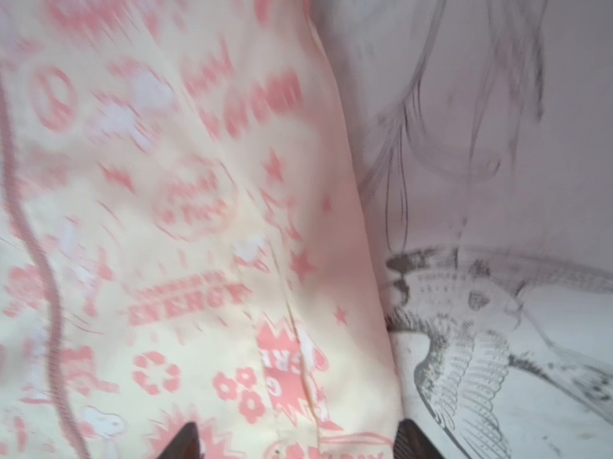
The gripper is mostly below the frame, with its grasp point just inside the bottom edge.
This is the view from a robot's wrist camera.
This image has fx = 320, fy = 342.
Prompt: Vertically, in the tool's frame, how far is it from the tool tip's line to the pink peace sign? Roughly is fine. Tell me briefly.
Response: 3 inches up relative to the gripper axis.

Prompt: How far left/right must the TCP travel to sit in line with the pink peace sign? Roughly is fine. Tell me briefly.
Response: It comes to 5 inches left.

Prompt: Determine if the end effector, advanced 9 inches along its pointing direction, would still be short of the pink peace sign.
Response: No.

